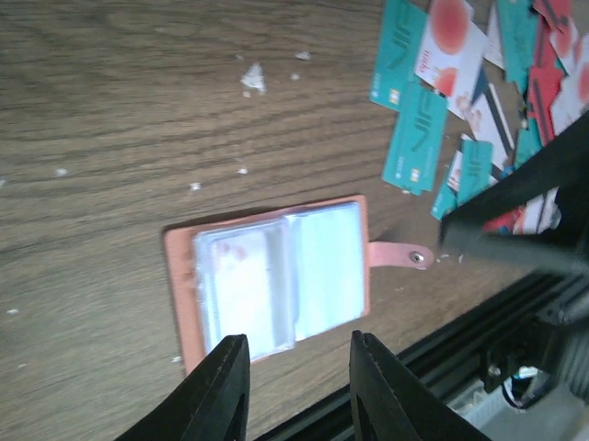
How far does the hand need to go straight ahead to be even with the blue card seen at (528,138) in millimeters? Format: JSON -> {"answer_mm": 354}
Euclidean distance, fingertips → the teal card seen at (403,18) in millimeters? Format: JSON -> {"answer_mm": 292}
does the gripper need to shift right to line up with the blue card seen at (528,138)
Format: JSON -> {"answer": true}
